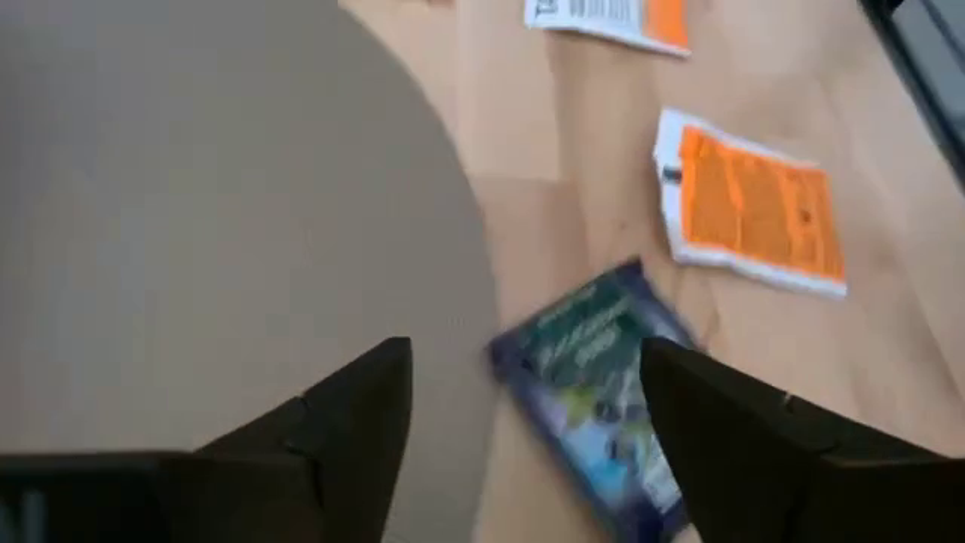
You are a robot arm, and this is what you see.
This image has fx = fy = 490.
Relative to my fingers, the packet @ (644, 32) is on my right.
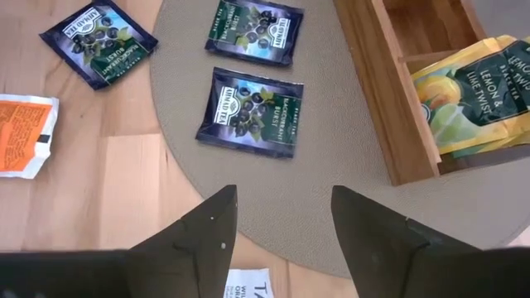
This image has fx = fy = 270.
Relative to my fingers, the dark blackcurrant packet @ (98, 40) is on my left.
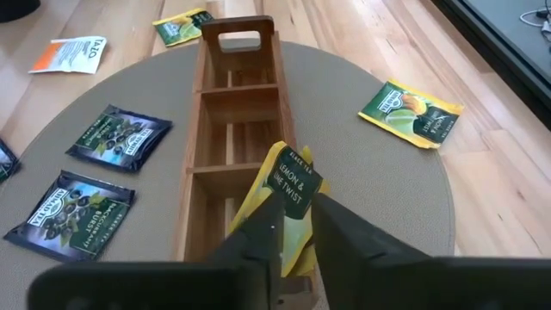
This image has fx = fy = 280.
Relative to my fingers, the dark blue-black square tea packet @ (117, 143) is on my left.
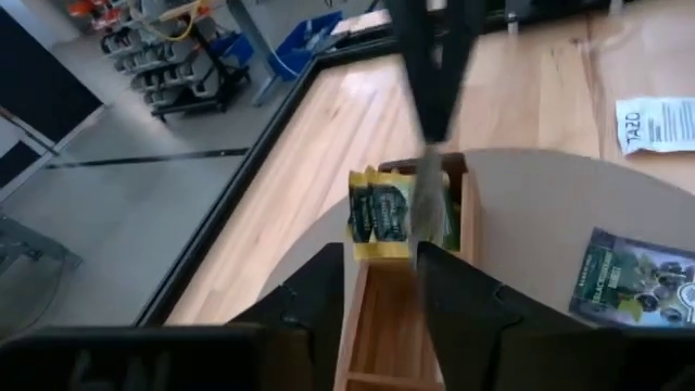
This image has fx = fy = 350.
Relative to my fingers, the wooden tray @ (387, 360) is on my right.
